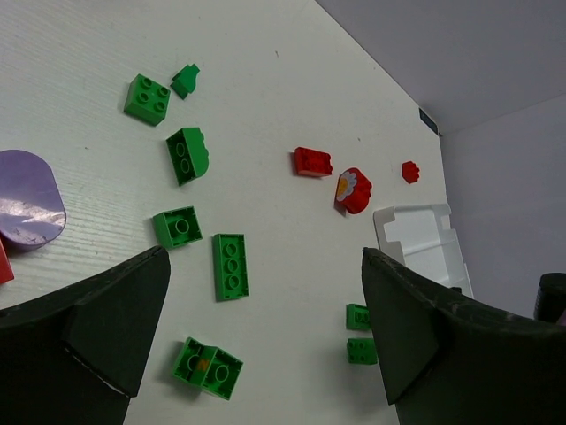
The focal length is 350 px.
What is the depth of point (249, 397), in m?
0.342
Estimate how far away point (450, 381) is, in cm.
7.3
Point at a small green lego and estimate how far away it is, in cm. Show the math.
Position in the image: (183, 84)
Edges: (179, 72), (195, 88)
Apparent size = sqrt((195 - 179)^2 + (88 - 72)^2) = 23 px
True size ≈ 2.1 cm
Distance = focal length * true size / apparent size = 350 * 2.1 / 23 = 32.0 cm
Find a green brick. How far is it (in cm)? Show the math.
Position in the image: (231, 272)
Edges: (227, 235), (233, 298)
Apparent size = sqrt((233 - 227)^2 + (298 - 235)^2) = 63 px
True size ≈ 6.3 cm
Distance = focal length * true size / apparent size = 350 * 6.3 / 63 = 35.0 cm
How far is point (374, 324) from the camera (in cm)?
12.8
